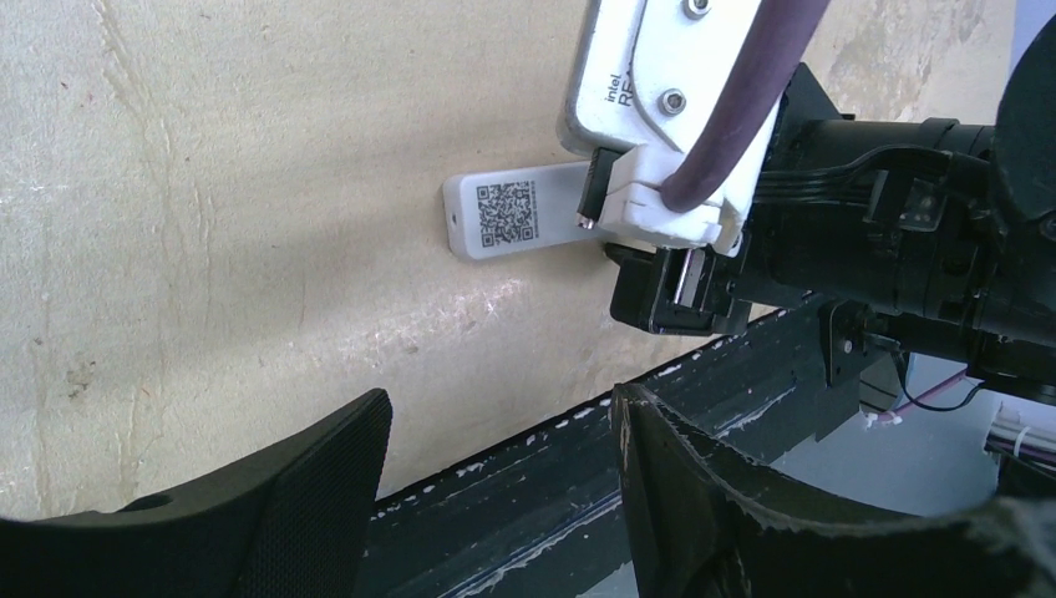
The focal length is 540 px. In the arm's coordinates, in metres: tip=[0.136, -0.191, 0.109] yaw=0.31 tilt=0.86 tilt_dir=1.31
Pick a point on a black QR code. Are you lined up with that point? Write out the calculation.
Black QR code: pixel (503, 199)
Going straight down, the gripper lands at: (393, 329)
Offset right in the picture: about 0.042 m
Offset up in the picture: about 0.056 m
Picture right, in the arm's axes = (cos(yaw), sin(yaw)) = (cos(0.31), sin(0.31)) = (0.952, 0.305)
Picture up, in the arm's axes = (-sin(yaw), cos(yaw)) = (-0.305, 0.952)
Move = offset right * picture right + offset up * picture up = 0.042 * (0.952, 0.305) + 0.056 * (-0.305, 0.952) = (0.023, 0.066) m
Target = tip + move = (0.136, -0.191) + (0.023, 0.066) = (0.159, -0.125) m
Distance to move = sqrt(0.023^2 + 0.066^2) = 0.070 m
Lined up (within 0.02 m)? 0.070 >= 0.02, so no
